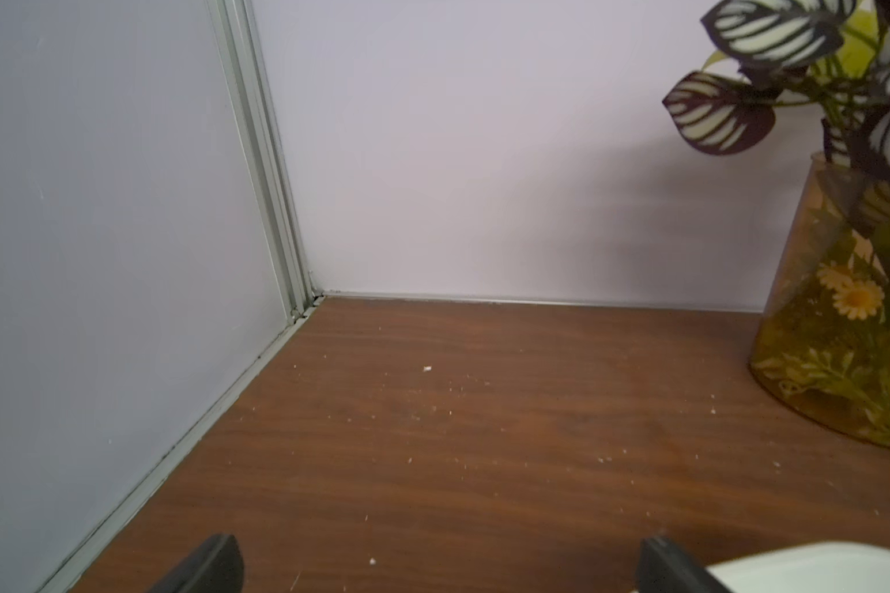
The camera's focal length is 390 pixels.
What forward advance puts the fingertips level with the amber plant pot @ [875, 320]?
Approximately 17.2cm.
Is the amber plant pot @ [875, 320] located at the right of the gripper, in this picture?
yes
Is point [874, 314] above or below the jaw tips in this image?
Above.
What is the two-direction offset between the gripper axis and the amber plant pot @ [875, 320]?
Right: 28.9cm, down: 2.6cm.
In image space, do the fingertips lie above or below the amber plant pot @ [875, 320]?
Below.
